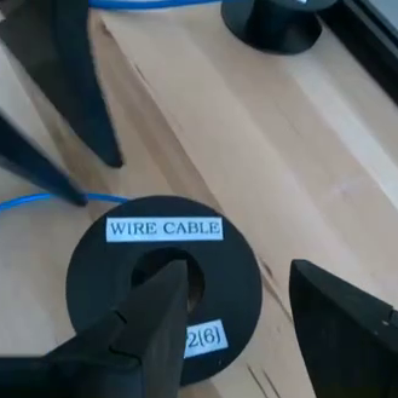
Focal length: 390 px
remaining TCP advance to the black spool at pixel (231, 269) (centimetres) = 1.7
